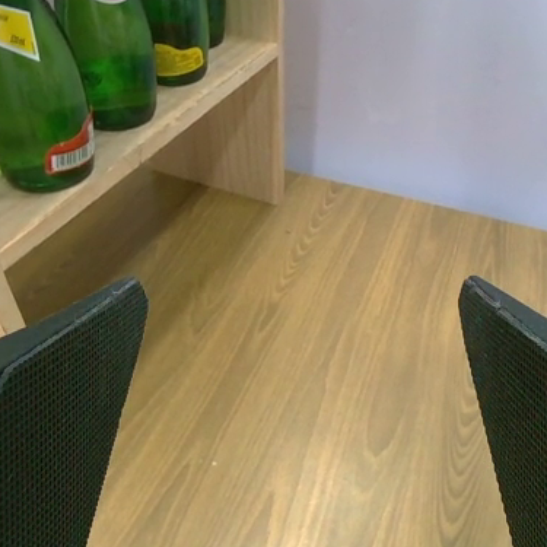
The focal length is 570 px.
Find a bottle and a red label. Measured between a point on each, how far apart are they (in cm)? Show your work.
Bottle: at (22, 83), depth ≈ 33.0 cm
Red label: at (72, 153), depth ≈ 37.1 cm
Difference across the image ≈ 3.8 cm
Depth difference = 37.1 - 33.0 = 4.1 cm
Distance = sqrt(difference across the image^2 + depth difference^2) = sqrt(3.8^2 + 4.1^2) = 5.6 cm
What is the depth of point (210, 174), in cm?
75.4
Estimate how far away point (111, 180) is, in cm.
41.3
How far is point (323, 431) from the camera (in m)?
0.487
